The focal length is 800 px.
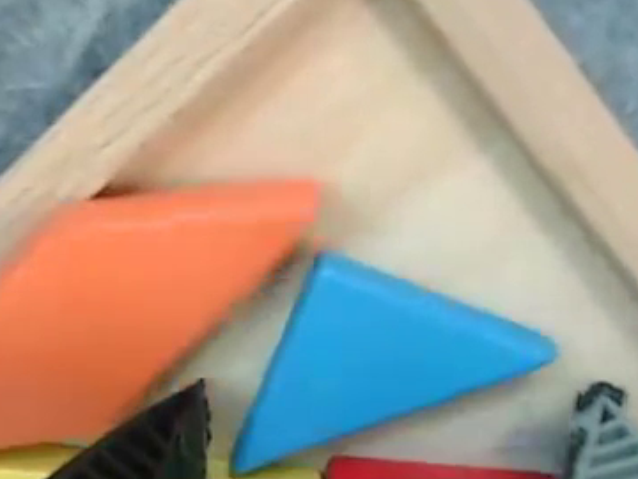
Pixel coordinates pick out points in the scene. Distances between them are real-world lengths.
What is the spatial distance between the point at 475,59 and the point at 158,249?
4.6 cm

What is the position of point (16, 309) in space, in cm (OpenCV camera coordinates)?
(-4.0, 0.9, 10.3)

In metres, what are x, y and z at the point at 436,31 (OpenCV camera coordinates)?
(0.014, -0.025, 0.102)

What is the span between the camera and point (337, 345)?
107mm

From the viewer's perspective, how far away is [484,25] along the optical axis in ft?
0.33

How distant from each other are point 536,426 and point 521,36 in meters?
0.06

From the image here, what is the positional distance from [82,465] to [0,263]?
0.096ft

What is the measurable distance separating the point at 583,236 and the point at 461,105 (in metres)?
0.02

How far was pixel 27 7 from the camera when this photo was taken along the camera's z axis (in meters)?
0.10

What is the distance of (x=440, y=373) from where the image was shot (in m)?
0.11

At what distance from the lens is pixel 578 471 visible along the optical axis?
0.10 meters

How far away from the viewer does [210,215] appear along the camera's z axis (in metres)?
0.10

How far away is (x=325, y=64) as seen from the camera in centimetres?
10.4

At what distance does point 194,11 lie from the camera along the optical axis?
0.10 meters
